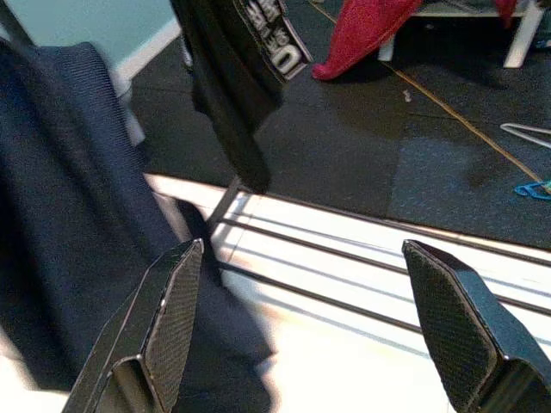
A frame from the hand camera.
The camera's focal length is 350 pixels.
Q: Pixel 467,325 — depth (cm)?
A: 7.7 cm
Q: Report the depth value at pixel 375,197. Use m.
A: 0.960 m
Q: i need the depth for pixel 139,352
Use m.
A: 0.068 m
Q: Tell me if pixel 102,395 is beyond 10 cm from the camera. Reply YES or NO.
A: NO
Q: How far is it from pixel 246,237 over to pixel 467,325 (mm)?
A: 866 mm
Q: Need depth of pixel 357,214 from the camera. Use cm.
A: 92.2 cm
